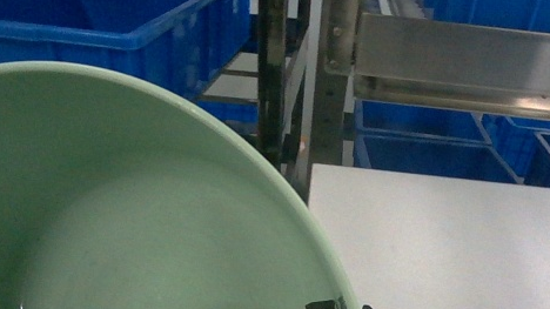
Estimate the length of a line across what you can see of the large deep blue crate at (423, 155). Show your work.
True size ≈ 35.6 cm
Endpoints: (355, 149), (506, 164)
Size in the image = sqrt((506 - 355)^2 + (164 - 149)^2) = 152 px
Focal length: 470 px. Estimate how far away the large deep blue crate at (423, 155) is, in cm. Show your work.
Distance = focal length * true size / size in the image = 470 * 35.6 / 152 = 110.1 cm
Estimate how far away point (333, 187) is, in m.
0.582
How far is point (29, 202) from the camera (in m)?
0.115
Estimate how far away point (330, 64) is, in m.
0.705
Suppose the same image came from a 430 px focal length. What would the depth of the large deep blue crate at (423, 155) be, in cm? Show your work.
Distance = focal length * true size / size in the image = 430 * 35.6 / 152 = 100.7 cm
